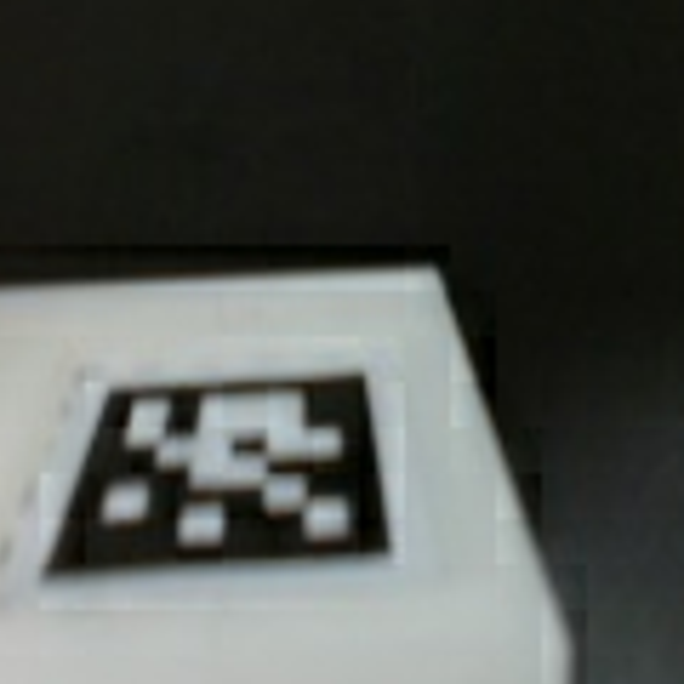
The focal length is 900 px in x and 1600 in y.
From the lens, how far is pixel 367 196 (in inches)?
3.42

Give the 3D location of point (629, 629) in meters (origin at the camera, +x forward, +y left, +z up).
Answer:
(0.094, -0.030, -0.017)

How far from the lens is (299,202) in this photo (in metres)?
0.087

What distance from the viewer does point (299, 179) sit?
86 mm

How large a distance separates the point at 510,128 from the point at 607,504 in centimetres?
2.4

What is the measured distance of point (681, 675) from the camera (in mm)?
95

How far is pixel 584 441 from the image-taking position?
0.091m

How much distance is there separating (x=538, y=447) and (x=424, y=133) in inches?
0.85

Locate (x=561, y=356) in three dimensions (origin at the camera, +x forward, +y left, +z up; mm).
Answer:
(90, -22, -1)

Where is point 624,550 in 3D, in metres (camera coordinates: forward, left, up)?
(0.093, -0.029, -0.012)

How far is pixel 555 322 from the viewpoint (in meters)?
0.089

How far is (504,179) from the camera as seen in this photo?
0.087 meters

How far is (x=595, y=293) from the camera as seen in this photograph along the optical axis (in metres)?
0.089

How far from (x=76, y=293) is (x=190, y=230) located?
1.2cm

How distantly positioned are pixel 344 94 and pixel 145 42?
1.9 centimetres

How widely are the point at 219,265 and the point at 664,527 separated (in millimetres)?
47

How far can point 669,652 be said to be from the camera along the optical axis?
0.095m
